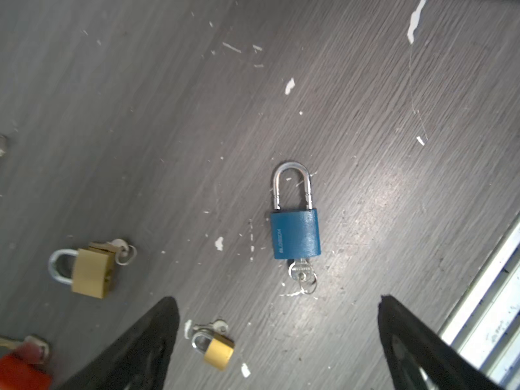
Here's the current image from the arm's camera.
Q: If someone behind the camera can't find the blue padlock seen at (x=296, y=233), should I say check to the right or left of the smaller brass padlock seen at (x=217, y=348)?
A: Right
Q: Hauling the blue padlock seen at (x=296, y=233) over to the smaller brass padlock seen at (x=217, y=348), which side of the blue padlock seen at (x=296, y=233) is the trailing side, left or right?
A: Right
